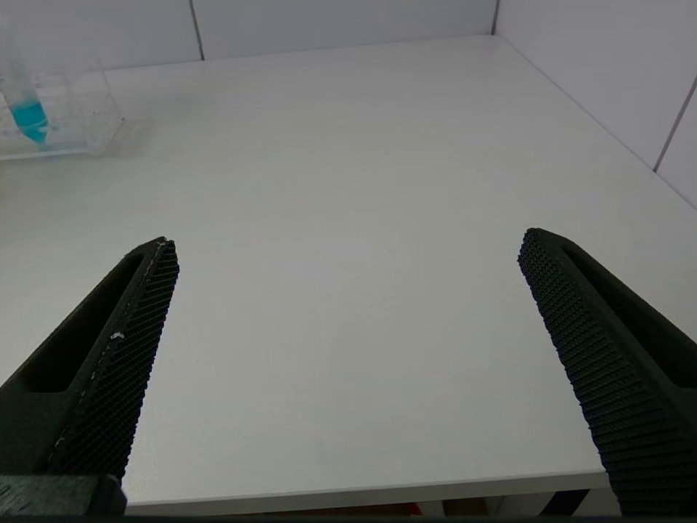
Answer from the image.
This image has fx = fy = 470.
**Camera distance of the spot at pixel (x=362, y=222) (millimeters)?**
380 millimeters

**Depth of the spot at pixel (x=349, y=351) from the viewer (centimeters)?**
28.7 centimeters

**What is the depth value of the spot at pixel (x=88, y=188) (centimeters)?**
42.7 centimeters

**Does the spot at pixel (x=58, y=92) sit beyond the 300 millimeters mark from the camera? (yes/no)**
yes

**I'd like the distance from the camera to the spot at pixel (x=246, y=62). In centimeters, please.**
66.6 centimeters

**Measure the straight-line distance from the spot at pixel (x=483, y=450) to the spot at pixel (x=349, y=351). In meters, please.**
0.091 meters

